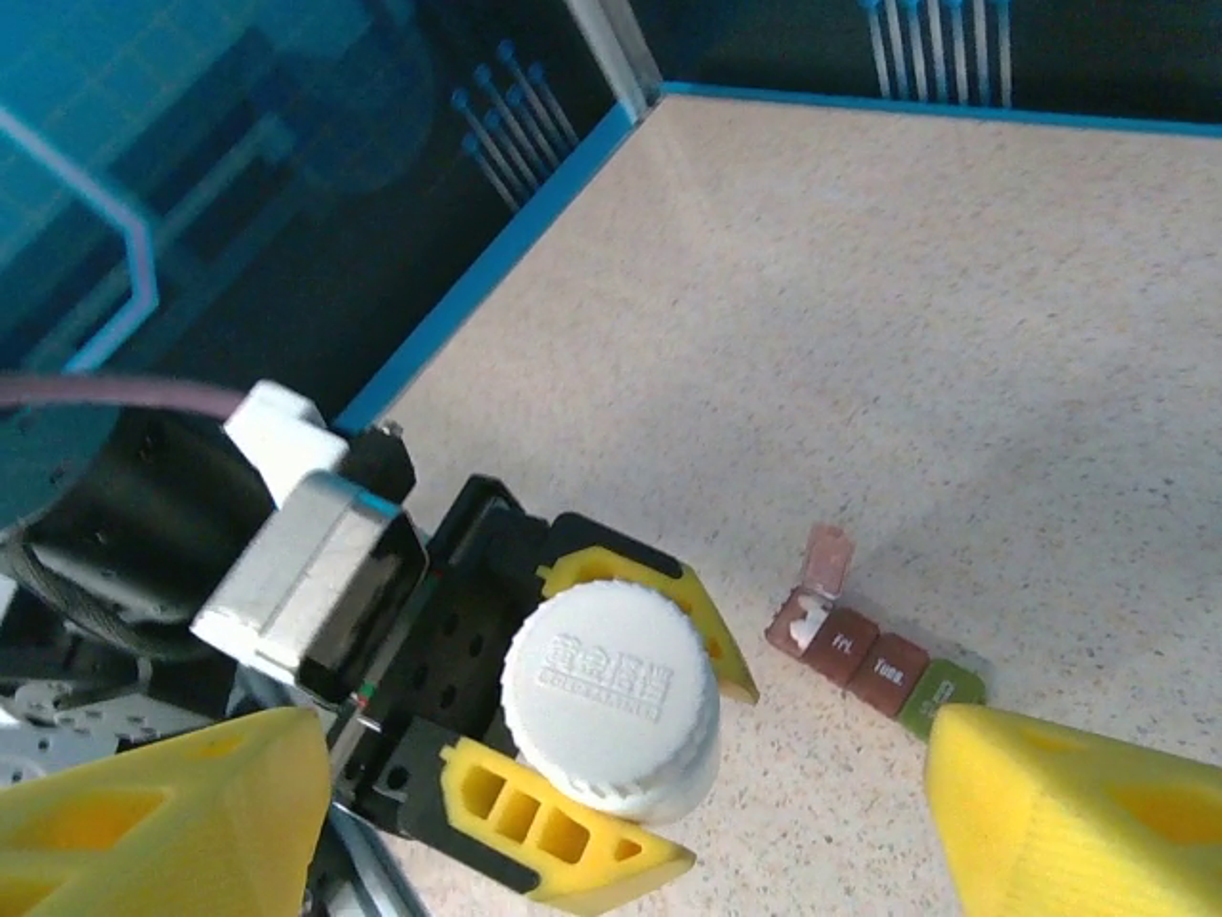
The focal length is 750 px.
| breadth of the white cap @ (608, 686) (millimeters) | 42 |
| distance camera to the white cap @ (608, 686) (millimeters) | 142 |
